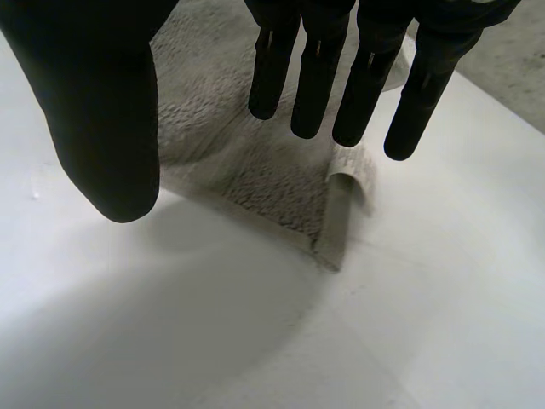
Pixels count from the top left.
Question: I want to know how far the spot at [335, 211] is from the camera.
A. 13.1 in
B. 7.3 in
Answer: B

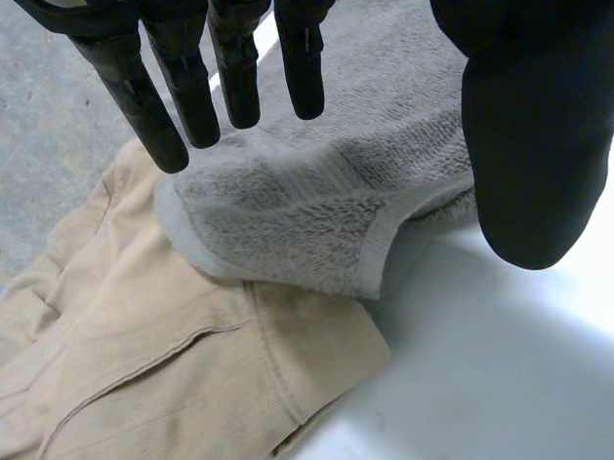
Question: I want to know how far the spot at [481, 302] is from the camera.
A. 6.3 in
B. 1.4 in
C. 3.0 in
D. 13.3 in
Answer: A

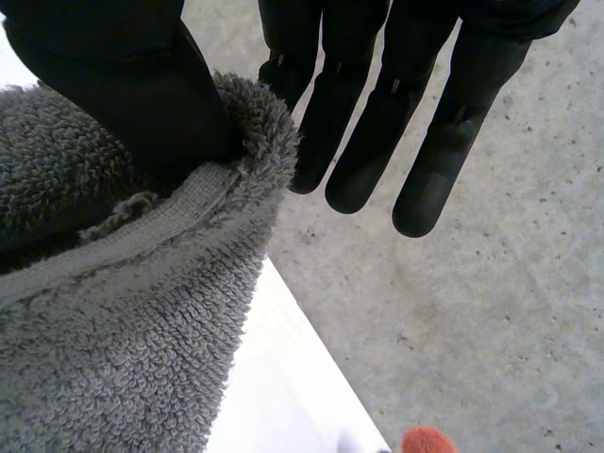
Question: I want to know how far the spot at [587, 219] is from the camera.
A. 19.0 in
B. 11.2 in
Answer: A

